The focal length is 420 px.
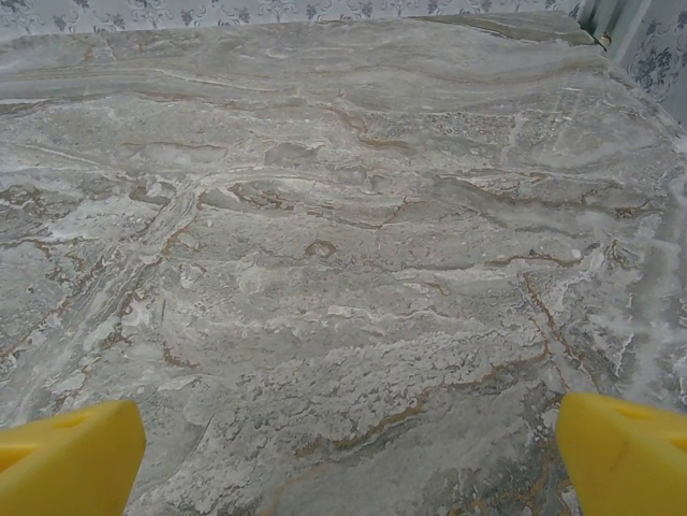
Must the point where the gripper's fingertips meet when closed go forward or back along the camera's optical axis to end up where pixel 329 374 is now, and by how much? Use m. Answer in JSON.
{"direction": "forward", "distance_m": 0.069}

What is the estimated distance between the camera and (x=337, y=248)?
0.20 m

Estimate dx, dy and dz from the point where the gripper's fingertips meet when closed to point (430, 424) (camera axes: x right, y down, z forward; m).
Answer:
(0.030, 0.024, 0.057)

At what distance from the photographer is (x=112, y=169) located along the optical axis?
243mm

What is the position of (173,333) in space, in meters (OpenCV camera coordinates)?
(-0.074, 0.033, 0.179)

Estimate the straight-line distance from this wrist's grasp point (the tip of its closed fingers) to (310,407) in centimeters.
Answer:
6.5

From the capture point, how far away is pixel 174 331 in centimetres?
18.0

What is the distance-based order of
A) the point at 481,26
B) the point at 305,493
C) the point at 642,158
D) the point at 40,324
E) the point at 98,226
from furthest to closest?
the point at 481,26, the point at 642,158, the point at 98,226, the point at 40,324, the point at 305,493

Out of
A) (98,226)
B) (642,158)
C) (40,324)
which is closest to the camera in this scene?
(40,324)

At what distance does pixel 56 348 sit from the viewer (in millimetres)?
175

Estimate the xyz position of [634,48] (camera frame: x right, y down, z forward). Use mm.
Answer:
(268, -193, 385)

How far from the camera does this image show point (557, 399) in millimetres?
157

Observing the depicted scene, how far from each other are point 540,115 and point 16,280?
12.14 inches

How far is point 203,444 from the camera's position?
0.15 m

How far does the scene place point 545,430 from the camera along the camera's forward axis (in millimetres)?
151

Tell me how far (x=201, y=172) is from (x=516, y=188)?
6.99 inches

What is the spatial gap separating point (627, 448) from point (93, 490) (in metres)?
0.10

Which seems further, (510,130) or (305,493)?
(510,130)

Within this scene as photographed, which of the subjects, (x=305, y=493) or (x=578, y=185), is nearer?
(x=305, y=493)

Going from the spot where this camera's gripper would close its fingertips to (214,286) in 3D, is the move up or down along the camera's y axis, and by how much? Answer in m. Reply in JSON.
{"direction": "up", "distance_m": 0.022}

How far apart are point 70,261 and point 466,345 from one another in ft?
0.63

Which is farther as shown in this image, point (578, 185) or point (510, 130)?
point (510, 130)

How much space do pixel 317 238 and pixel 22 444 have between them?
0.15 meters

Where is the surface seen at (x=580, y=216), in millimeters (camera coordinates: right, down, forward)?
(122, -21, 217)

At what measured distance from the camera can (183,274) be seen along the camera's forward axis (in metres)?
0.20

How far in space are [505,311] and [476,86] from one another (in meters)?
0.18

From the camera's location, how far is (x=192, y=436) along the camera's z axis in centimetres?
14.8
